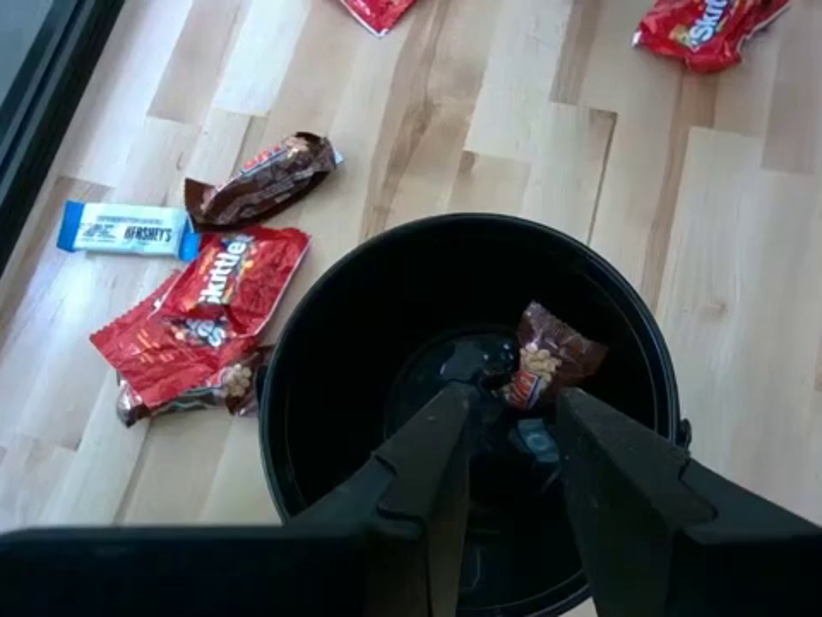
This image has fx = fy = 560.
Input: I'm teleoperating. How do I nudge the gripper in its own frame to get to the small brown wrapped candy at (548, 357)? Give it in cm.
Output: The gripper should go 2.6 centimeters to the right, 4.5 centimeters down and 12.5 centimeters forward.
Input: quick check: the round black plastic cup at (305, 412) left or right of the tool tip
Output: My answer: left.
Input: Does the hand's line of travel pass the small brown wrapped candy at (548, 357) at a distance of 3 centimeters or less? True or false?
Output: false
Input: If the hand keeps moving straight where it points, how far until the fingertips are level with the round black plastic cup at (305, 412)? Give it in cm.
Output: Approximately 9.9 centimeters.
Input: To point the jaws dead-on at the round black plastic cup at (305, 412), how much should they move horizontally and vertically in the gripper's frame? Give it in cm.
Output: The alignment correction needed for the round black plastic cup at (305, 412) in the tool frame is 7.4 centimeters to the left and 5.8 centimeters down.
